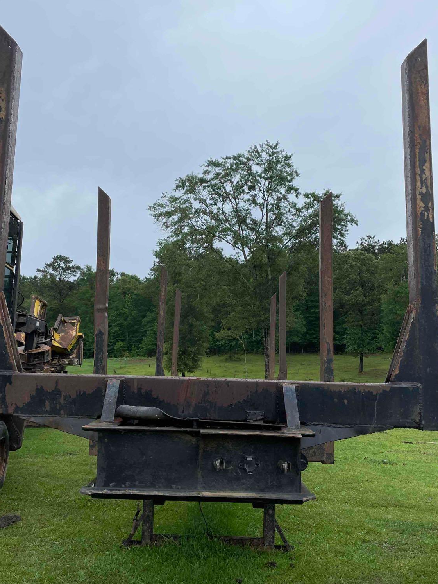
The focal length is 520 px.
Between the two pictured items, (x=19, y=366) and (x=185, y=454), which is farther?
(x=19, y=366)

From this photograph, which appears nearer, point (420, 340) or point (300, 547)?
point (420, 340)

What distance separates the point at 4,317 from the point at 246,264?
80.0 feet

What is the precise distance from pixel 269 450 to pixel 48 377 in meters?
1.18

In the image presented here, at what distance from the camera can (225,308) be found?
1062 inches

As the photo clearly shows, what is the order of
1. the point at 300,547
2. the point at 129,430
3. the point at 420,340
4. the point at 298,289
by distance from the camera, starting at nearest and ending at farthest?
the point at 129,430
the point at 420,340
the point at 300,547
the point at 298,289

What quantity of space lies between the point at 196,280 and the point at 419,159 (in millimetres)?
23176

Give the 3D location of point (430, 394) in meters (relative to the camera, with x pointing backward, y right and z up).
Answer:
(-2.64, 1.06, -0.51)

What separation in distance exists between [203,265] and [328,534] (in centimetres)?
2185

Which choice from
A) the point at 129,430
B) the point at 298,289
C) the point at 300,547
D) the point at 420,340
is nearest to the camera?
the point at 129,430

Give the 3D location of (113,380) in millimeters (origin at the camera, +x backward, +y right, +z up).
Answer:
(-2691, -542, -455)

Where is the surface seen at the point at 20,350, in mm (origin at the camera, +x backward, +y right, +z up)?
(-7878, -3005, -886)

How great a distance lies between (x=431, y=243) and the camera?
2698 millimetres

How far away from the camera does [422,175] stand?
2694 millimetres

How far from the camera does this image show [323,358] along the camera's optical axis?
3407mm

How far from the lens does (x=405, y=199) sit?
9.33 ft

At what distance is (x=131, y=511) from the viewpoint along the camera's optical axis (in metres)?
5.21

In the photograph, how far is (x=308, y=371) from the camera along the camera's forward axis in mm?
29418

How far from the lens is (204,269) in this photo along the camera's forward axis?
2612cm

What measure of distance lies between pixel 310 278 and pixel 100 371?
90.9 ft

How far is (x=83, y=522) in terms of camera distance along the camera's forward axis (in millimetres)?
4820

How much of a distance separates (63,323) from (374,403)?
1265cm
